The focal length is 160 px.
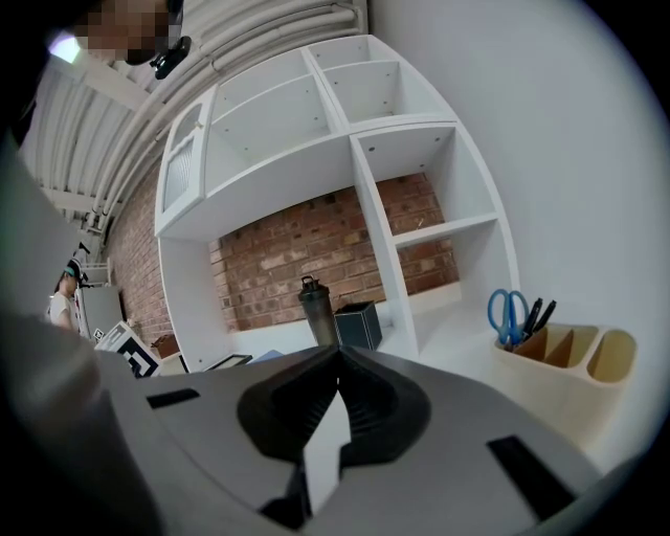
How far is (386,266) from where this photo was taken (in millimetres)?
347

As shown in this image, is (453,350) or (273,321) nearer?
(453,350)

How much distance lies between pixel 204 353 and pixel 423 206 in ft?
3.353

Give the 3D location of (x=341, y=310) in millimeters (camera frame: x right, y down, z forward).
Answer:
(11, 113, 417)

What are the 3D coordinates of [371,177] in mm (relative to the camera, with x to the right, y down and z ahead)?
(65, -179, 283)

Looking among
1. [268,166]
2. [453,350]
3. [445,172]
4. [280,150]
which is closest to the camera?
[453,350]

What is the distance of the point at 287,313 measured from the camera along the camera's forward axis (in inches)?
25.03

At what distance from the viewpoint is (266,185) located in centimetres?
39.3

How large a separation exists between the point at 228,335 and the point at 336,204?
74.1 centimetres

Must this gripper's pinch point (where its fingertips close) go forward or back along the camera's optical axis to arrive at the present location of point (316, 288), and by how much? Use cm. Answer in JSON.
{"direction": "forward", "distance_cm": 31.9}

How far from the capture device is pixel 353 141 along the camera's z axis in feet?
0.939

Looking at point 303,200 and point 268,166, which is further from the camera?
point 303,200

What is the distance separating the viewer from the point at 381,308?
0.516 meters

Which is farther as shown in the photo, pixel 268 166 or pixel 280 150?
pixel 280 150

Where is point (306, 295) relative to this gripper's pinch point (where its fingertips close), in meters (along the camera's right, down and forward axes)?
(-0.079, 0.021, 0.312)

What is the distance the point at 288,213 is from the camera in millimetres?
624

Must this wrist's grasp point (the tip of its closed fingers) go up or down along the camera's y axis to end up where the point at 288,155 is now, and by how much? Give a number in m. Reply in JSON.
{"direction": "up", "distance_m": 0.309}

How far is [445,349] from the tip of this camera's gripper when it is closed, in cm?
30.8

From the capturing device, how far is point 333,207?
23.52 inches

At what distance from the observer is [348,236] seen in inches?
23.35

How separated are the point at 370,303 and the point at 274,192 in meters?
0.430

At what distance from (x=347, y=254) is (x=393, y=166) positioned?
1.114ft

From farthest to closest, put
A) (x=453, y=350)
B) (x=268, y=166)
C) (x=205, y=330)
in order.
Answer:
(x=205, y=330) → (x=268, y=166) → (x=453, y=350)

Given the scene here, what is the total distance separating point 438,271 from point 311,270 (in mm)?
490

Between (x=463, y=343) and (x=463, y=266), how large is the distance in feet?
0.863

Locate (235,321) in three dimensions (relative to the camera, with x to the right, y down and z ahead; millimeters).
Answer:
(-507, 264, 679)

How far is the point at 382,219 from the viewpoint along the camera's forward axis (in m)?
0.283
